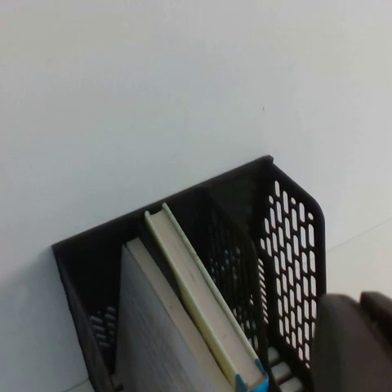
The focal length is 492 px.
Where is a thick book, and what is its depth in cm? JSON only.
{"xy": [199, 297], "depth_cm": 41.6}
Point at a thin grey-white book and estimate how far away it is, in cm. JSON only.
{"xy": [151, 330], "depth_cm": 47.4}
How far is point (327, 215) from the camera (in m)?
0.667
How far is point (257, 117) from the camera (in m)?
0.465
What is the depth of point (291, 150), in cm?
52.6
